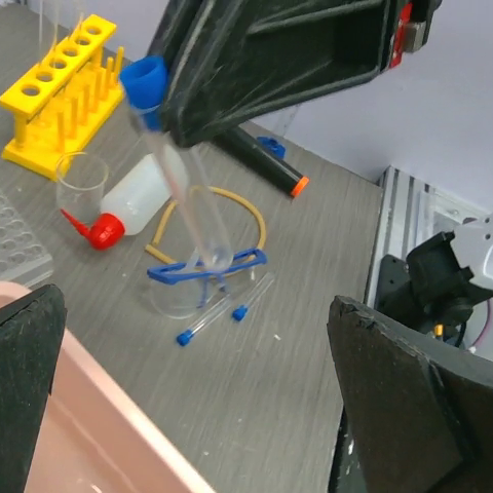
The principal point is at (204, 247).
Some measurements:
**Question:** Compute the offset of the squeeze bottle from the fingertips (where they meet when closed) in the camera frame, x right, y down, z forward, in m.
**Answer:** [-0.074, -0.080, 0.375]

